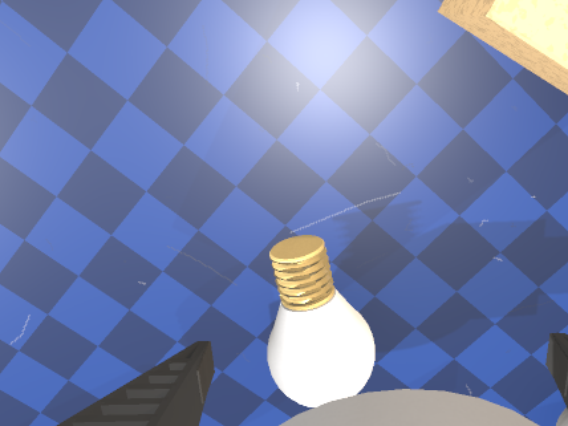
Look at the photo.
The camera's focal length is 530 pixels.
The camera's distance to the bulb near (315, 328) comes out to 152 millimeters.
From where the picture was taken, the spot at pixel (532, 97) is about 150 millimeters away.
The spot at pixel (35, 13) sits 154 millimeters from the camera.
The camera's distance to the spot at pixel (433, 231) comes out to 168 millimeters.
